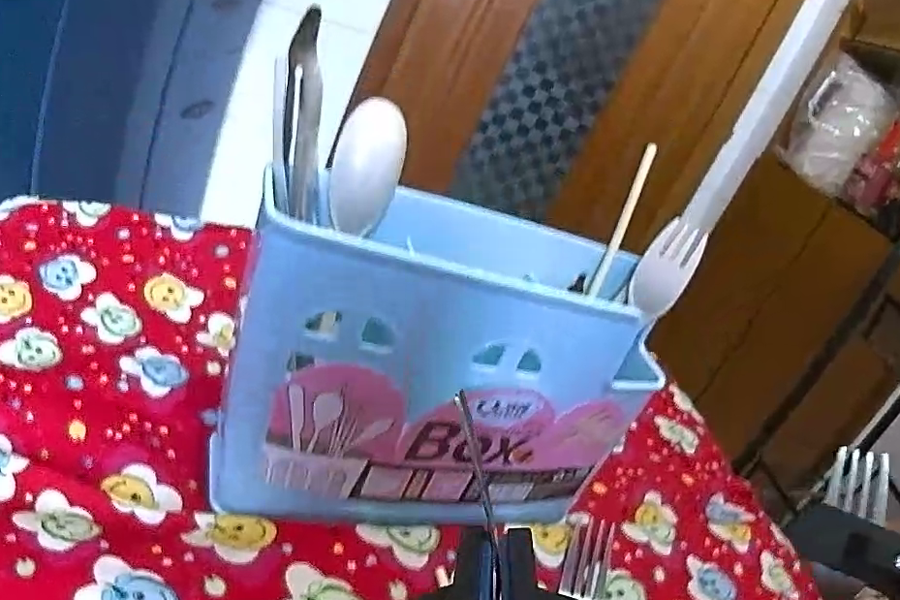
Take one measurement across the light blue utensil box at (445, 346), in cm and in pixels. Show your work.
Actual span ≈ 14.2 cm
Edge pixels: (423, 523), (464, 204)
Apparent span = √((464 - 423)² + (523 - 204)²) = 322 px
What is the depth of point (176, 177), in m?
1.112
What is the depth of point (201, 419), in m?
0.273
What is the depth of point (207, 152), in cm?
123.2
